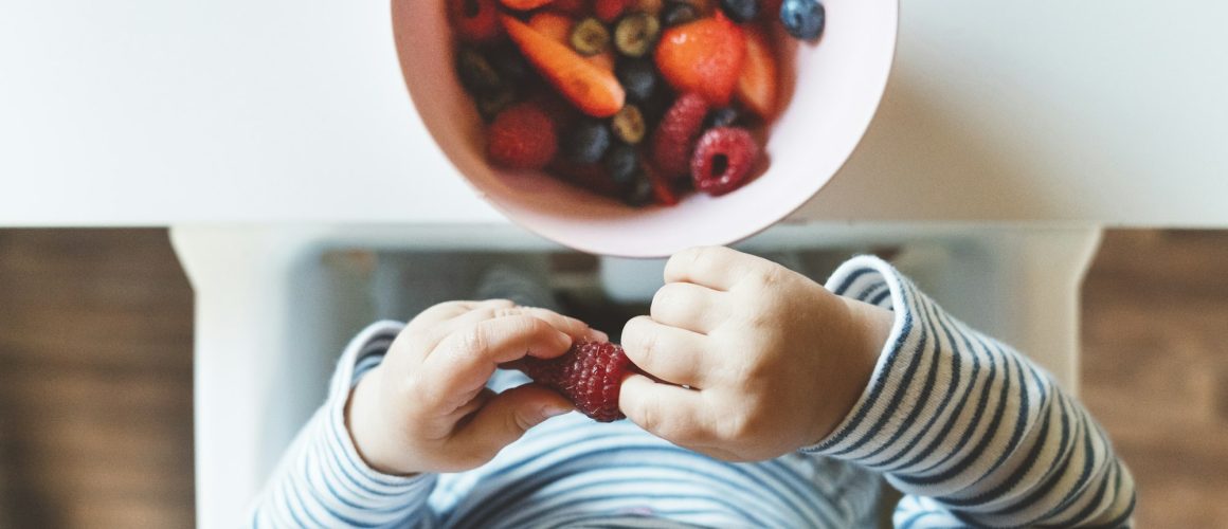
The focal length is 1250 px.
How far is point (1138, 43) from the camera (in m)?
0.30
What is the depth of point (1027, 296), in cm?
33.4
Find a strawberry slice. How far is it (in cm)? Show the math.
Position in the image: (567, 71)
Edges: (500, 18), (619, 109)
Apparent span = √((619 − 500)² + (109 − 18)²) = 150 px
Real span ≈ 3.6 cm
Depth = focal length × real span ÷ apparent span = 1250 × 3.6 ÷ 150 = 30.0 cm
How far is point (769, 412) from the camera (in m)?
0.25
